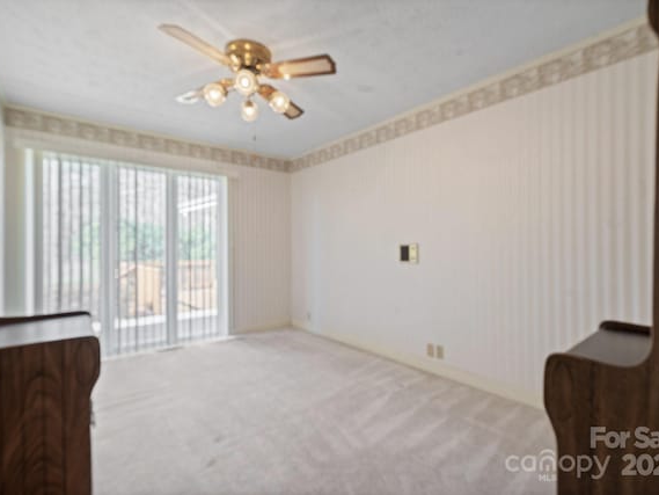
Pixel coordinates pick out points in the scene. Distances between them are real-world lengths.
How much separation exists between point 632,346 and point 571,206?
1.63m

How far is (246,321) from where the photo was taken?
480 cm

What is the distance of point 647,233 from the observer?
6.44 ft

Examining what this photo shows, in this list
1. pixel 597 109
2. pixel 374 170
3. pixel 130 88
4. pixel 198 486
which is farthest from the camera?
pixel 374 170

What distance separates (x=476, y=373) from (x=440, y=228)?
1.38 metres

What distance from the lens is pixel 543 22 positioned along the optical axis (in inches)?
79.5

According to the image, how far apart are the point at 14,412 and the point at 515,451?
8.21ft

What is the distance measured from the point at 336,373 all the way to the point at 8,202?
145 inches

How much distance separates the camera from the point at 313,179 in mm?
4830

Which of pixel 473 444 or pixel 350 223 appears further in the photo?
pixel 350 223

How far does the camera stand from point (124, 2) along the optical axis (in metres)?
1.89

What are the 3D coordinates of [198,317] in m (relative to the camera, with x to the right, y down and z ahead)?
(-1.79, 0.96, 4.48)

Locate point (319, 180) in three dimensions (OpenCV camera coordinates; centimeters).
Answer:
(-14, -99, 473)

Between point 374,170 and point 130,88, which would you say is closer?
point 130,88

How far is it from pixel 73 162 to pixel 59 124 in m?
0.40

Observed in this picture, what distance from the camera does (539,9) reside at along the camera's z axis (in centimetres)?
191

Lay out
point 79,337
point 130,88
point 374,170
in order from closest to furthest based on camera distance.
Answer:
point 79,337
point 130,88
point 374,170

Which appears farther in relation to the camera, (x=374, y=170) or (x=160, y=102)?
(x=374, y=170)

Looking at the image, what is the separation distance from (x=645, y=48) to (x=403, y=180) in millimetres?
2011

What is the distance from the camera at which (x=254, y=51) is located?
7.18 feet

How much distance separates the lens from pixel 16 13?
6.53 ft

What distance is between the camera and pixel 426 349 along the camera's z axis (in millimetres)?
3295

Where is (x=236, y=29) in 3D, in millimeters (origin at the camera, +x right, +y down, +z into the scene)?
(-598, -1416, 2106)
